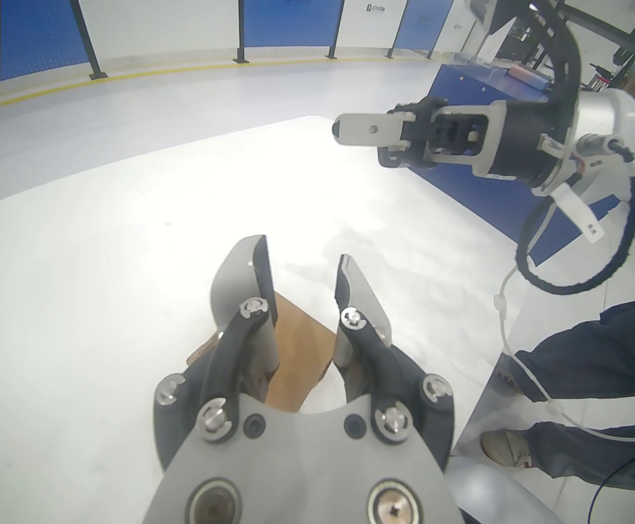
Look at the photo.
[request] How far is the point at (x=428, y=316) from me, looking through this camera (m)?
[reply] 0.305 m
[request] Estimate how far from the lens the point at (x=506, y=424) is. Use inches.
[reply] 33.8 in
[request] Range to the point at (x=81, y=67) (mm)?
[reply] 1846 mm
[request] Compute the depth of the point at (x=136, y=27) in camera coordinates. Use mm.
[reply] 1883 mm
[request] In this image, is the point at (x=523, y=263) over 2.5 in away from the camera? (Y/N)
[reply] Y
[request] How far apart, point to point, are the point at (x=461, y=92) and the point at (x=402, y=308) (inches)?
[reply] 18.0 in
